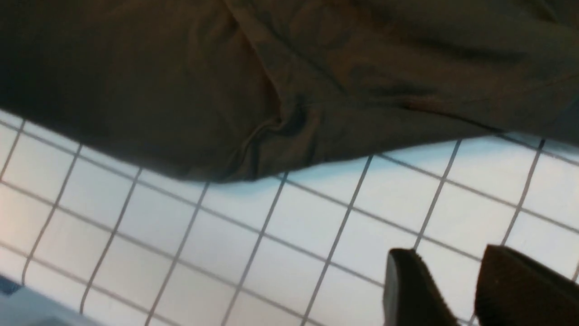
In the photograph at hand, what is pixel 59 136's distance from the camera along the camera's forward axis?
0.979 feet

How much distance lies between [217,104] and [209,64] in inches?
1.14

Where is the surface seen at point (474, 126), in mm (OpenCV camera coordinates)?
(108, -27, 252)

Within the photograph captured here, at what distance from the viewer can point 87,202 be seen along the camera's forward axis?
29.2 centimetres

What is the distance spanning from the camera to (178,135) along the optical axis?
28.3cm

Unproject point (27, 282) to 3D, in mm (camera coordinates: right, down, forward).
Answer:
(-193, 80, 294)

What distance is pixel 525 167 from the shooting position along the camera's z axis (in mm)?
258

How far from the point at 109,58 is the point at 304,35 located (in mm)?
140

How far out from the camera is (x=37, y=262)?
0.965ft

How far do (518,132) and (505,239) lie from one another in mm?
67

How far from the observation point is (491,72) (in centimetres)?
25.3

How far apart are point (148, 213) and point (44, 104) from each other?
0.112 meters

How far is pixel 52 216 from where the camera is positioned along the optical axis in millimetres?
295

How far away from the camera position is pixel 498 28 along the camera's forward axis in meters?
0.260

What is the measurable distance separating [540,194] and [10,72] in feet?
1.231

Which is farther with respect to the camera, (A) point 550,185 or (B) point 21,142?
(B) point 21,142

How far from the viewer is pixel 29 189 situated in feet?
0.979

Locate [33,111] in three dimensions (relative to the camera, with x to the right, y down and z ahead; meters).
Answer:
(-0.192, -0.043, 0.299)
